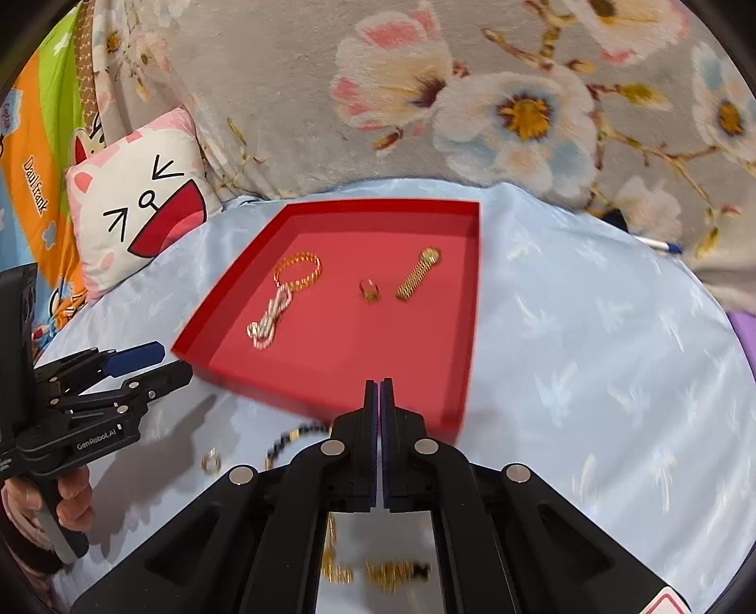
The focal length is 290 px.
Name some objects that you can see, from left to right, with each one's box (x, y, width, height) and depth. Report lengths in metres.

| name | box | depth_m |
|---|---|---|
| red tray | [172, 199, 307, 241] | 0.262 |
| silver ring | [201, 447, 21, 29] | 0.184 |
| black beaded bracelet | [265, 421, 65, 49] | 0.185 |
| gold ring | [273, 252, 48, 41] | 0.303 |
| gold ring | [359, 279, 21, 24] | 0.280 |

